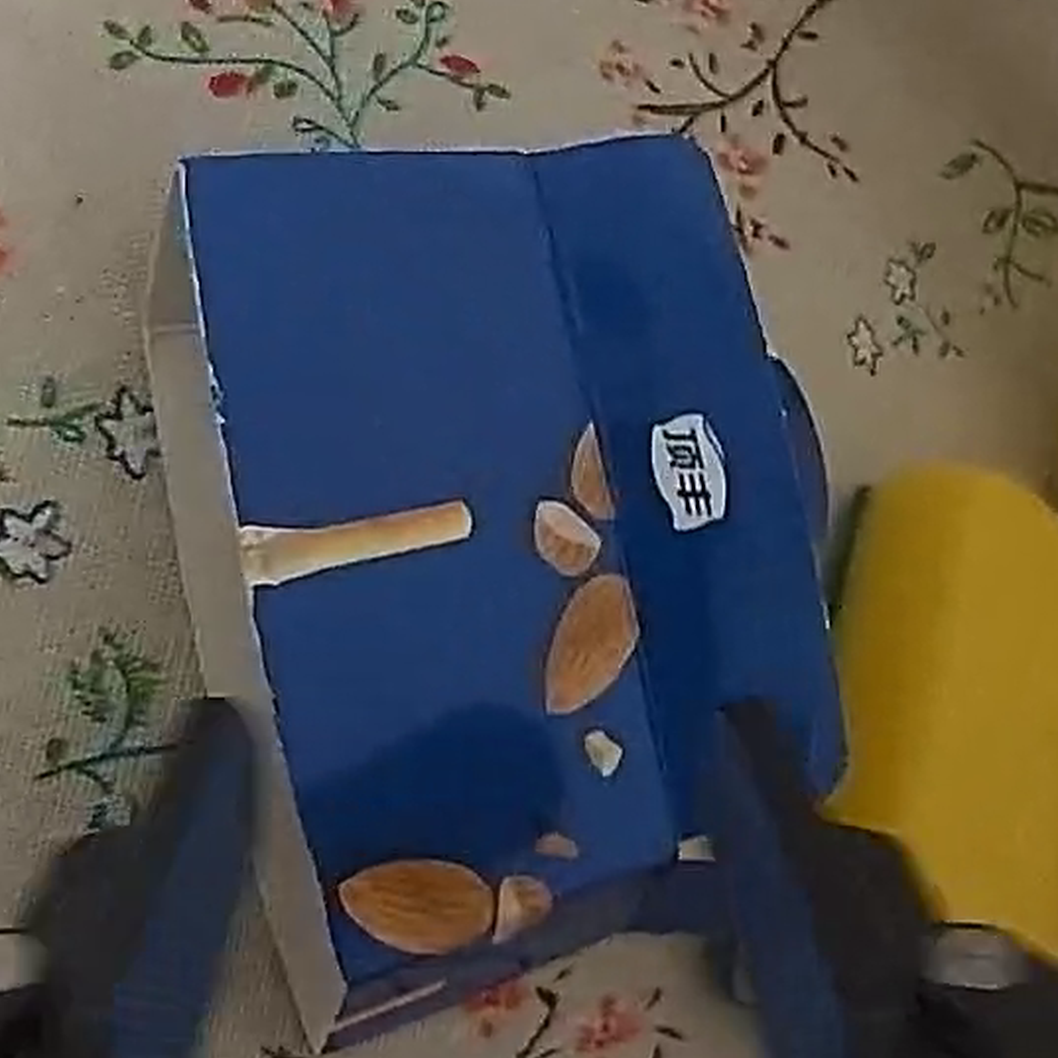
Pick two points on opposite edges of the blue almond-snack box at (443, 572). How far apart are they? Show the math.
True size ~ 7.0 cm
Edge pixels: (191, 614), (823, 509)
Apparent size = sqrt((823 - 191)**2 + (614 - 509)**2) = 641 px
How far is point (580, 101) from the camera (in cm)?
17.6
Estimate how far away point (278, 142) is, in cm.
14.8
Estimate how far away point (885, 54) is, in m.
0.20
